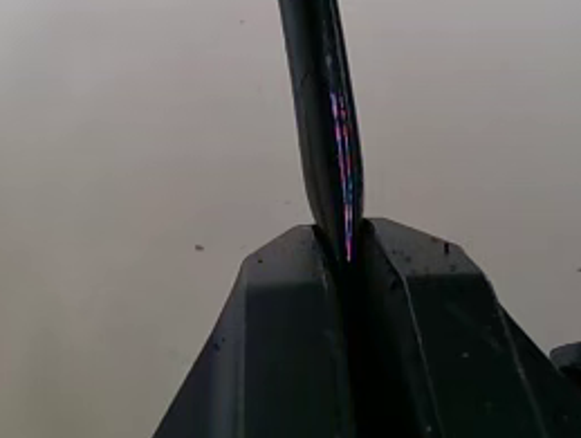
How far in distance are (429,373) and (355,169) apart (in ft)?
0.11

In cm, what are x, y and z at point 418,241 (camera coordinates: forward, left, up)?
(8.6, -1.2, -0.2)

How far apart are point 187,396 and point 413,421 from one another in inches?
0.71

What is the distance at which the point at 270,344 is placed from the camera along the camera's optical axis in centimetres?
7.1

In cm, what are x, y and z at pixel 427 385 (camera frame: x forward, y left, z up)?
(6.6, -1.0, -1.2)

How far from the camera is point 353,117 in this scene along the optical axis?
0.10 meters

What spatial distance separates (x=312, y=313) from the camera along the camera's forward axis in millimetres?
75

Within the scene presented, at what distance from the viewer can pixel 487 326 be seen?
0.07 meters

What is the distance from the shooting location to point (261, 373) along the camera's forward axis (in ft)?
0.23

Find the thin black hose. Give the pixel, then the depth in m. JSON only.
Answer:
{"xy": [317, 28], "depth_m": 0.100}

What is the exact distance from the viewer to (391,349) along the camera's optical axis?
0.07m

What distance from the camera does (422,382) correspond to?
6.7 cm

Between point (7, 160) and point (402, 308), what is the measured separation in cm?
18.4

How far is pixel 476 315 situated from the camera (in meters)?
0.07
